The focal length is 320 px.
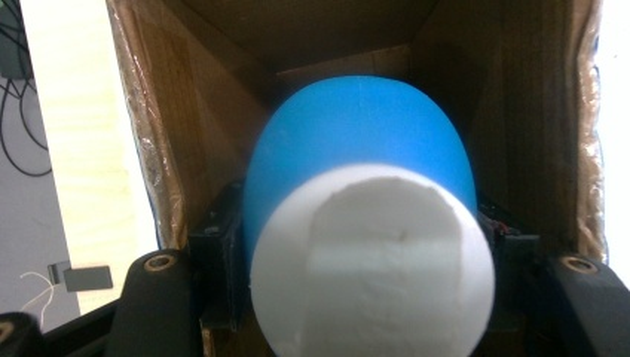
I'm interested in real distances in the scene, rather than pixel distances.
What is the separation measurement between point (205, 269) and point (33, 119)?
1134 millimetres

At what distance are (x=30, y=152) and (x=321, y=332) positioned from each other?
117.7cm

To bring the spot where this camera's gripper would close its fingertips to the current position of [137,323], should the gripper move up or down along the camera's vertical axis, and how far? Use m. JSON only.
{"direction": "down", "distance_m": 0.018}

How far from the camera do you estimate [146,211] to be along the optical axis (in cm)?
26.0

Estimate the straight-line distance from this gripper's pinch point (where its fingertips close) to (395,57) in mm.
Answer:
137

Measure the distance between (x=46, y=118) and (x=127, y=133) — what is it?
0.071 meters

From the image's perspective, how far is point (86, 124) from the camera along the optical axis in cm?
25.7

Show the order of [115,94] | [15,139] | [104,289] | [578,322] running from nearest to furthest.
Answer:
[578,322], [115,94], [104,289], [15,139]

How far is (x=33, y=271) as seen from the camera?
0.949 m

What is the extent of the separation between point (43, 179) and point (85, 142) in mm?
884

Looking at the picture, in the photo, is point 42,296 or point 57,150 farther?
point 42,296

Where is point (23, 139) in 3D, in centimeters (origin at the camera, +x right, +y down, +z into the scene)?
(-82.4, -11.1, 90.5)

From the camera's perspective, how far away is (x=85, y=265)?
0.271 meters

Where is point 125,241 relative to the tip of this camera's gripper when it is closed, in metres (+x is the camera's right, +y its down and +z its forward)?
(-0.166, 0.046, 0.152)

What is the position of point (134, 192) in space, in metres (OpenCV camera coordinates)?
(-0.145, 0.012, 0.259)

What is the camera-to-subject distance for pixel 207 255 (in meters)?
0.070

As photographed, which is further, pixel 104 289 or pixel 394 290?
pixel 104 289

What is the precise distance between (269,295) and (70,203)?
0.283 metres

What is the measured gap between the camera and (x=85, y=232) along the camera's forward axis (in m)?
0.268

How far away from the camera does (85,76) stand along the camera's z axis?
0.829ft

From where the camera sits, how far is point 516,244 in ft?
0.226

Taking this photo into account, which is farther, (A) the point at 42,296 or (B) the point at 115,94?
(A) the point at 42,296

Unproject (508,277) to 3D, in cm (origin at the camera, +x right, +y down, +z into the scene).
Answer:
(4.3, 2.2, 7.1)

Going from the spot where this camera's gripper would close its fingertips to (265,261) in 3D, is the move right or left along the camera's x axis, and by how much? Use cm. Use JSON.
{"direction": "left", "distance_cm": 2.0}

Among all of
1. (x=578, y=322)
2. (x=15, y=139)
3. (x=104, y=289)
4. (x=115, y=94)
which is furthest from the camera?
(x=15, y=139)

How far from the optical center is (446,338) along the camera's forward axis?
60mm

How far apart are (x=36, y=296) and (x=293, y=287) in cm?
126.0
